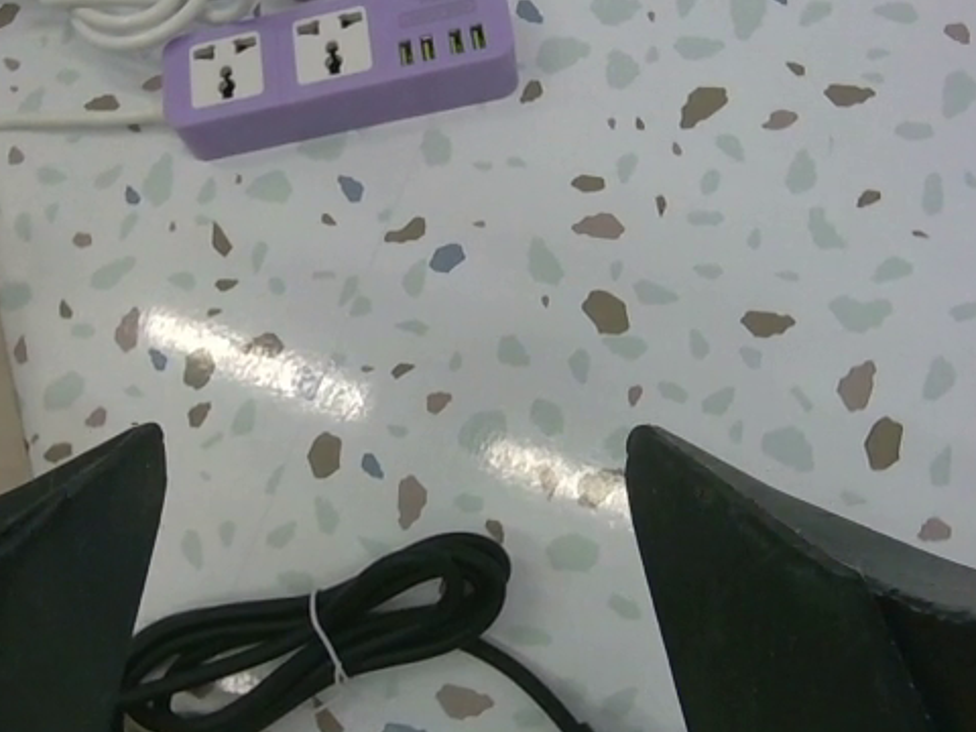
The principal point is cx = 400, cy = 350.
Give the purple power strip's coordinates in the camera frame, in centimetres, with axes x forward, y right, z down.
[34.8, -3.6, -12.3]

